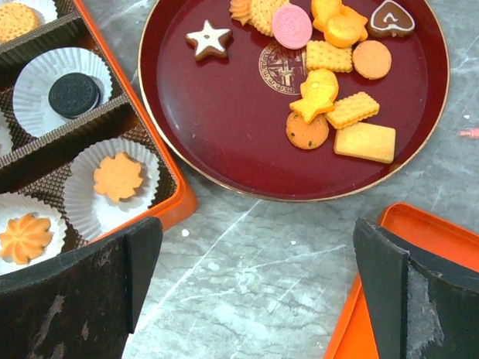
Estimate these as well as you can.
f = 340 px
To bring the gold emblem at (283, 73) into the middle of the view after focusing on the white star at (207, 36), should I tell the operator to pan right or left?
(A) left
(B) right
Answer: B
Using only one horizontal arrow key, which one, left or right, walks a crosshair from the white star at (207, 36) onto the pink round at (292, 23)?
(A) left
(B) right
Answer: B
